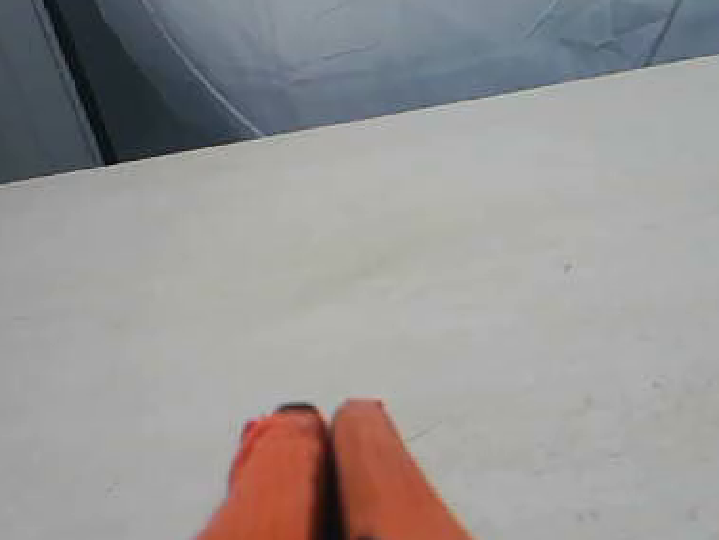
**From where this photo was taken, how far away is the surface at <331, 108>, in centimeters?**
Roughly 82 cm.

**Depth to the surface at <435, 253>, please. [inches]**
Roughly 21 in.

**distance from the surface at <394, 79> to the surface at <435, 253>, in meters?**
Roughly 0.30 m.

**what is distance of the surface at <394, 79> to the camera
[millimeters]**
Roughly 803 mm.

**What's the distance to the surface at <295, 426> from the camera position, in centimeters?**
Roughly 11 cm.

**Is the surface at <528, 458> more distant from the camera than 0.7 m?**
No.

